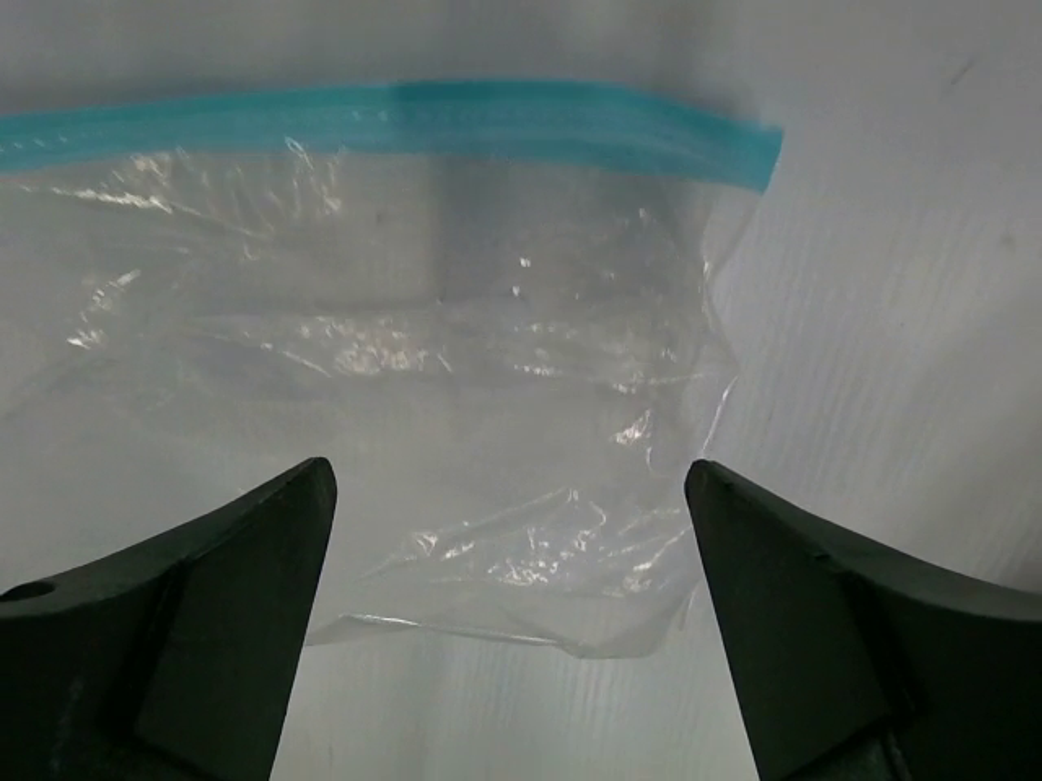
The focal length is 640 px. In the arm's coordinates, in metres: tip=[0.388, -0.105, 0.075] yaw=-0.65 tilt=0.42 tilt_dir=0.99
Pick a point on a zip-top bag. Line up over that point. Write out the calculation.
Zip-top bag: pixel (409, 326)
Where the gripper would land: (523, 373)
Offset right in the image ≈ -0.036 m
Offset up in the image ≈ 0.016 m
Image right, in the arm's axes = (cos(yaw), sin(yaw)) = (cos(-0.65), sin(-0.65)) = (0.796, -0.605)
Image up, in the arm's axes = (-sin(yaw), cos(yaw)) = (0.605, 0.796)
Move = offset right × image right + offset up × image up = -0.036 × (0.796, -0.605) + 0.016 × (0.605, 0.796) = (-0.019, 0.035) m
New position = tip + move = (0.388, -0.105) + (-0.019, 0.035) = (0.369, -0.070) m
Length of the move = √((-0.019)² + 0.035²) = 0.040 m
Lined up before the move (within 0.02 m)? 0.040 ≥ 0.02, so no
